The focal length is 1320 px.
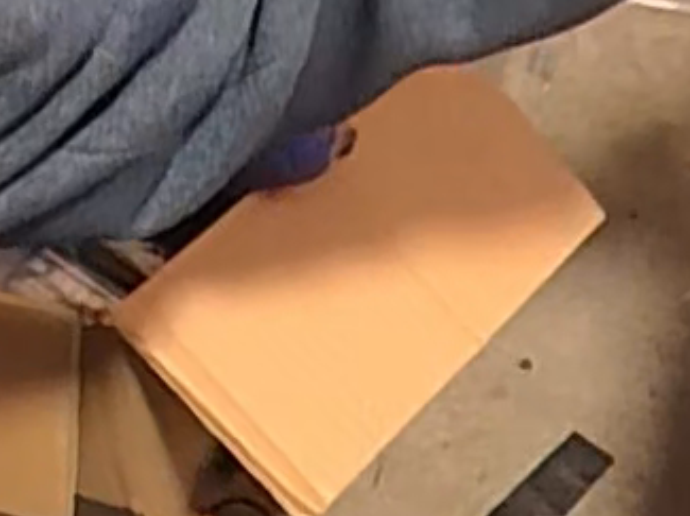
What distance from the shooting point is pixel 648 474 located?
0.880m

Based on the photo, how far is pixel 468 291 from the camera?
0.664 meters

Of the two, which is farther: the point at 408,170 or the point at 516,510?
the point at 516,510

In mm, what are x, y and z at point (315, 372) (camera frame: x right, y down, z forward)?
(-14, 55, 631)

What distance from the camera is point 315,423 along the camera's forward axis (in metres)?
0.627

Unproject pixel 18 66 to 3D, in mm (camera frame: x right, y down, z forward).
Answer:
(-73, -43, 292)

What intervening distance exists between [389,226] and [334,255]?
34 millimetres

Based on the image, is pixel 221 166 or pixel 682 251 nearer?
pixel 221 166

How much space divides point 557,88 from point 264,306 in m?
0.538

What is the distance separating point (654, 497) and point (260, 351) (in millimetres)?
364

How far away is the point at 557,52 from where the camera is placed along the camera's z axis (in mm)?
1108

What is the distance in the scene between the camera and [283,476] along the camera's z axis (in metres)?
0.598

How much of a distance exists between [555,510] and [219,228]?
0.352 m

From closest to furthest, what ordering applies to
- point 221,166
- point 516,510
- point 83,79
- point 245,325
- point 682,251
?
point 83,79
point 221,166
point 245,325
point 516,510
point 682,251

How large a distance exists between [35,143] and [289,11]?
71 millimetres

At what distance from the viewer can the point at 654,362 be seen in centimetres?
92.9

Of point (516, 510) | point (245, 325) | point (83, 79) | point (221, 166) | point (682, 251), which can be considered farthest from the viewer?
point (682, 251)

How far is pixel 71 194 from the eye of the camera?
33.0 cm

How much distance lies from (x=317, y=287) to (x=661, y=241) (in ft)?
1.416

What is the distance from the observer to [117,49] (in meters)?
0.307

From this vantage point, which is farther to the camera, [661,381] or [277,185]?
[661,381]

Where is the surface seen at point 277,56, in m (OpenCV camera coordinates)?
(-0.017, -0.051, 0.334)

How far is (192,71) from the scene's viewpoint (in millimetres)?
321
